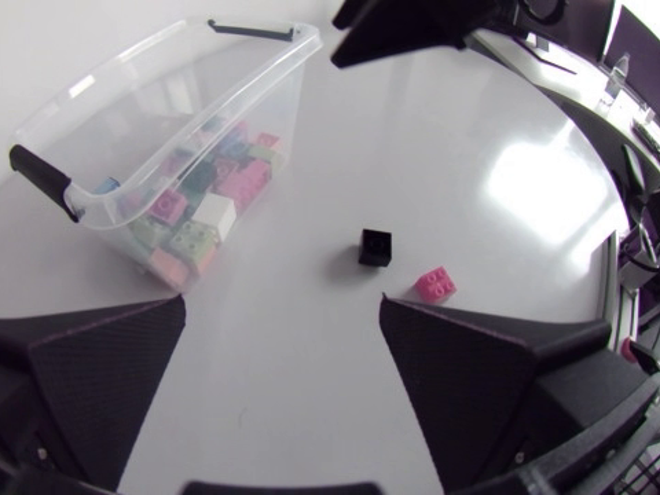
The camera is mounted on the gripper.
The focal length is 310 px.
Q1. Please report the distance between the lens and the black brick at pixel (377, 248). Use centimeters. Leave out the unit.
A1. 32

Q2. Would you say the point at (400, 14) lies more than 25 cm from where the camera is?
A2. No.

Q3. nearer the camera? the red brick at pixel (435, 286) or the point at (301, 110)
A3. red brick at pixel (435, 286)

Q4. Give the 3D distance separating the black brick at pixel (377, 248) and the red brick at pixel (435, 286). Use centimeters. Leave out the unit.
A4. 7

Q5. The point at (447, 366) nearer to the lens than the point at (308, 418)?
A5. Yes.

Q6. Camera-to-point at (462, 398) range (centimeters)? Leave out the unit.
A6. 6

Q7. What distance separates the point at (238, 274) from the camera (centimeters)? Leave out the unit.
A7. 31

